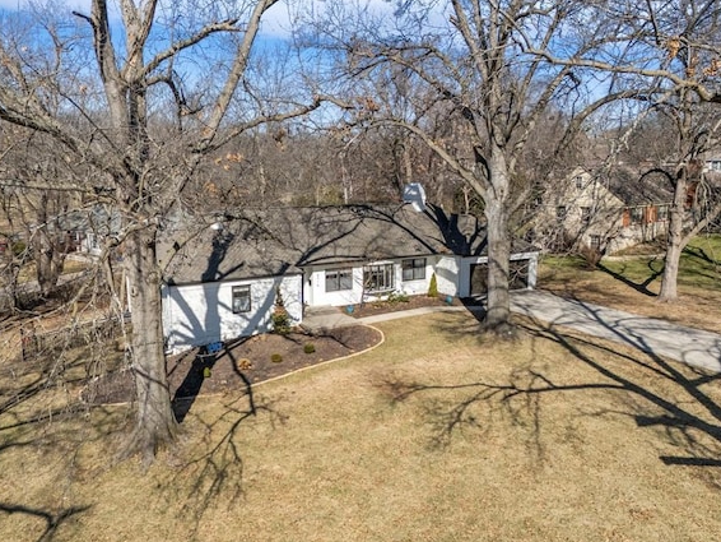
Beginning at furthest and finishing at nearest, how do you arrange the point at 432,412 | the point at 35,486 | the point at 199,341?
1. the point at 199,341
2. the point at 432,412
3. the point at 35,486

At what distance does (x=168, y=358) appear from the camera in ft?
55.5

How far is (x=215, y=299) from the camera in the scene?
1846 cm

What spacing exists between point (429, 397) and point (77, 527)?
8.73 metres

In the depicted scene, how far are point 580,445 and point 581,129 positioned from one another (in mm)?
10252

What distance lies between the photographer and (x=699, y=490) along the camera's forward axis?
937 centimetres

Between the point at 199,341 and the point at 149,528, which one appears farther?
the point at 199,341

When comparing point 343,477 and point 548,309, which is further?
point 548,309

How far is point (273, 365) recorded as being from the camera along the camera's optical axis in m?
16.2

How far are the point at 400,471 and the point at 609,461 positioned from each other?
4499 mm

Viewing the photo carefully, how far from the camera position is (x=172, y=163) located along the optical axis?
32.5 feet

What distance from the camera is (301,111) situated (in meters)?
11.3

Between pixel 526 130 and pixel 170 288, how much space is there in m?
14.0

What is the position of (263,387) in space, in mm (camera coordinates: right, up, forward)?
(-2964, -3523, 14520)

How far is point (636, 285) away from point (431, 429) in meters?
20.0

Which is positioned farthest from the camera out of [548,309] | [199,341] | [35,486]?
[548,309]

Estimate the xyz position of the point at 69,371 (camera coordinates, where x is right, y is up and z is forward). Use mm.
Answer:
(-9883, -3417, 16111)

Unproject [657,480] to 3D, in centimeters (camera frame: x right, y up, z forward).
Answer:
(597, -420, 971)

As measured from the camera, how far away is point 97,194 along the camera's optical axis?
935cm

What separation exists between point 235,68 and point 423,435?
956 centimetres

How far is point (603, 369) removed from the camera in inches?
594

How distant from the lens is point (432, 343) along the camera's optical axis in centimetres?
1785

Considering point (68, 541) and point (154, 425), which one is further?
point (154, 425)
